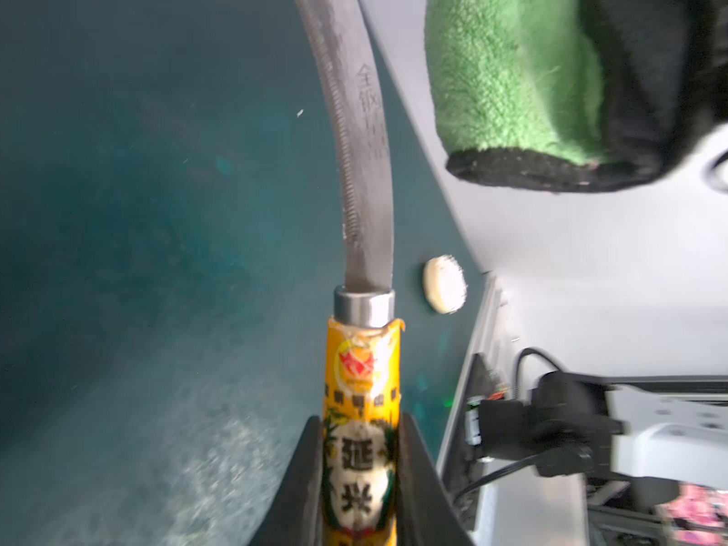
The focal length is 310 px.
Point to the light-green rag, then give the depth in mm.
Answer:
[516, 85], 107 mm

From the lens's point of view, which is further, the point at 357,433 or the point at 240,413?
the point at 240,413

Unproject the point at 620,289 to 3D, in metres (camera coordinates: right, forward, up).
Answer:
(0.425, 0.516, -0.025)

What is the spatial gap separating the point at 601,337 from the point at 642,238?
188mm

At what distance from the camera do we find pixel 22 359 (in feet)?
0.40

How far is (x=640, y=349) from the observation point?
549 millimetres

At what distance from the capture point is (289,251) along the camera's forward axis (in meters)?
0.24

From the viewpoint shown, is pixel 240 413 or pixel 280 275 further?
pixel 280 275

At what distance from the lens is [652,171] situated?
11.4 centimetres

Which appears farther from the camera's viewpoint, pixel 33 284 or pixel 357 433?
pixel 33 284

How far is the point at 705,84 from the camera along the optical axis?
0.10m

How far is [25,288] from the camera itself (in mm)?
127

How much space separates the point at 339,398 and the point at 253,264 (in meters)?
0.16

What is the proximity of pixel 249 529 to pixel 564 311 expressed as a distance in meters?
0.60

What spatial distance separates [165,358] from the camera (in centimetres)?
16.1

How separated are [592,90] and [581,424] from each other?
28.3cm

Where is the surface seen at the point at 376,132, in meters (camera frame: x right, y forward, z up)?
(0.003, 0.069, 0.030)

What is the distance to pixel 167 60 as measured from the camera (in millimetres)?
199
